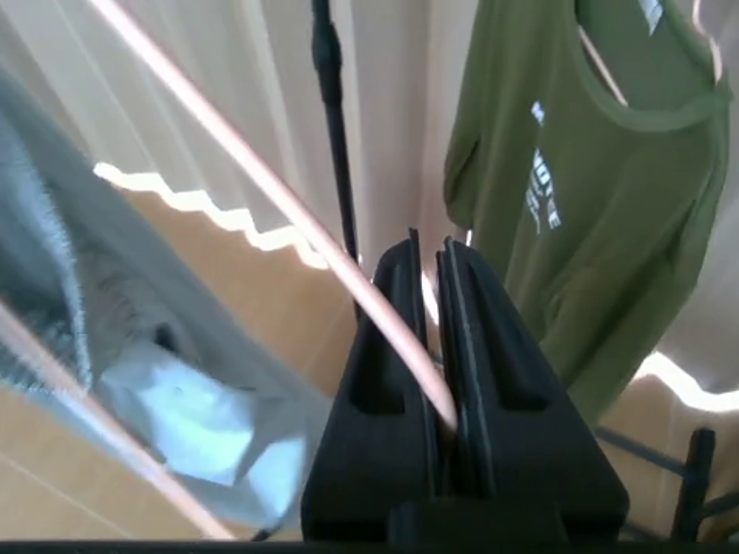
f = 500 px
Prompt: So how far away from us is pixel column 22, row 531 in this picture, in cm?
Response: roughly 106.1 cm

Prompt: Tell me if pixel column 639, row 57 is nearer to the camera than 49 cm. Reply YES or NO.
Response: YES

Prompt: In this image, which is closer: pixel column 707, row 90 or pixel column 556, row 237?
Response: pixel column 707, row 90

